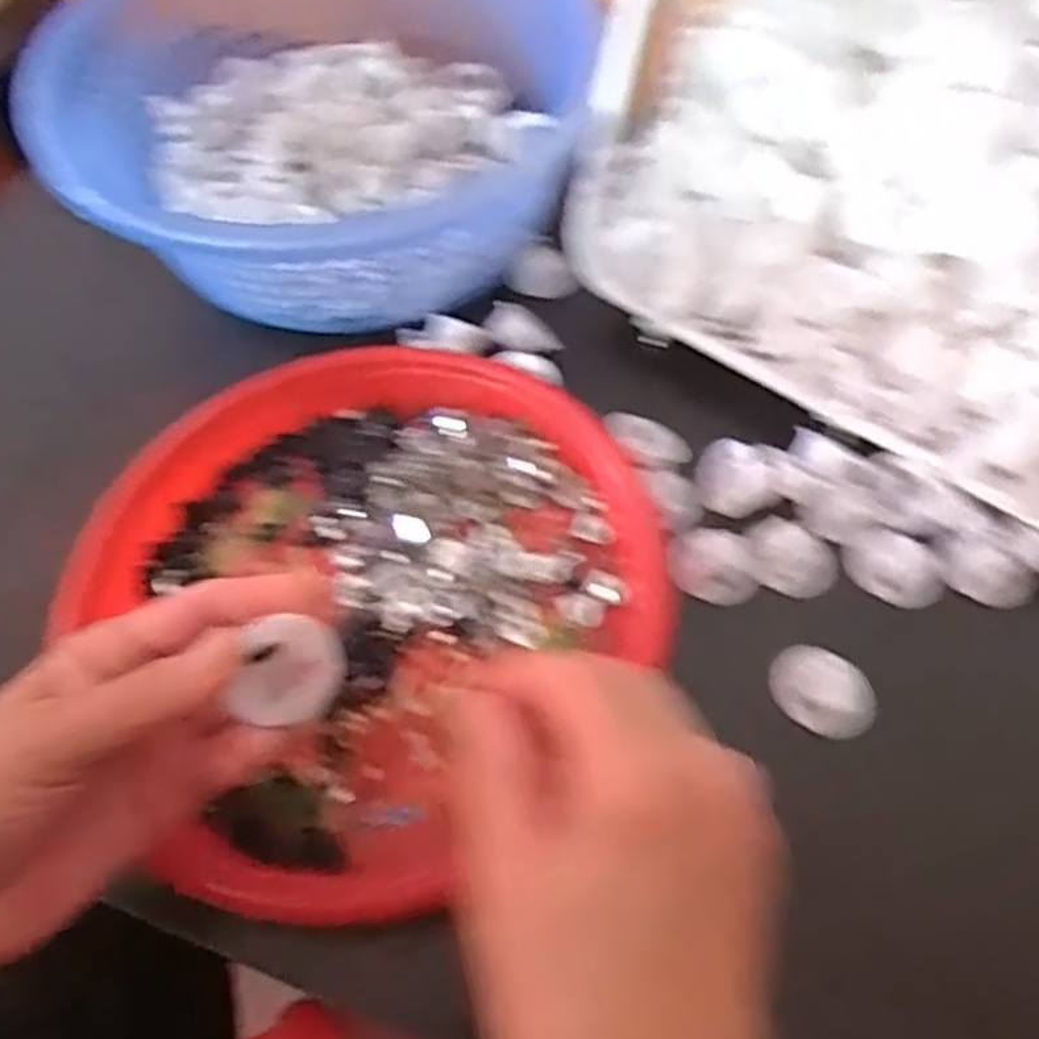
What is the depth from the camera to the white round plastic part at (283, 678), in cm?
27.5
